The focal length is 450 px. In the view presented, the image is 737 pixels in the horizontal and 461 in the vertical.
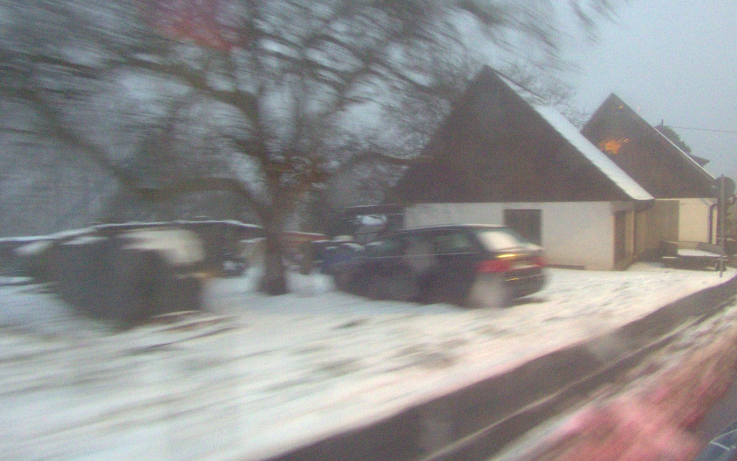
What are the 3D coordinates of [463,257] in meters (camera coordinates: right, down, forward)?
(1.43, 0.39, 6.76)

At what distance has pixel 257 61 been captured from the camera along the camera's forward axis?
1304 millimetres

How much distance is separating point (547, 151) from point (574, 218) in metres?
2.49

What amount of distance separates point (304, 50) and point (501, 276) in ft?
19.0

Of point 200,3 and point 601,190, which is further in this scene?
point 601,190

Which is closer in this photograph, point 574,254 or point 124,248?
point 124,248

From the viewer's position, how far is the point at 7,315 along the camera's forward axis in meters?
8.07

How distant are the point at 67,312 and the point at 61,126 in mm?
3376

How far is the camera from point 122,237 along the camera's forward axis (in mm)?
6820

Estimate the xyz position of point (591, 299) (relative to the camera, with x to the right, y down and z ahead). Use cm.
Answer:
(367, 109, 747)

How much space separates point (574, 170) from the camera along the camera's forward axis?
1573 cm

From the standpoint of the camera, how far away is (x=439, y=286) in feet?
23.7

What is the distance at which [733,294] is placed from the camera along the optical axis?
30.4ft

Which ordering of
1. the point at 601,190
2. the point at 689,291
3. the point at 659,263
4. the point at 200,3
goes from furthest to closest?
the point at 659,263, the point at 601,190, the point at 689,291, the point at 200,3

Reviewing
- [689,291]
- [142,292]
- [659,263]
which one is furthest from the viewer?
[659,263]

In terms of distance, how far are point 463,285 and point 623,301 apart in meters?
2.72

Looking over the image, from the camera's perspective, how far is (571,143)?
52.8 ft

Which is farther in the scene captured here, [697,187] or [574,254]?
[697,187]

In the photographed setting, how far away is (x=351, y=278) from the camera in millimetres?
9194

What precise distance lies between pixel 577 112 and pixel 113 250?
29.4 metres

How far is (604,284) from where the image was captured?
9.50 metres

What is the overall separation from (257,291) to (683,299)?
8325 millimetres

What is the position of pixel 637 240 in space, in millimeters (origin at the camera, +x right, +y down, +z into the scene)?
(11818, 411, 19846)
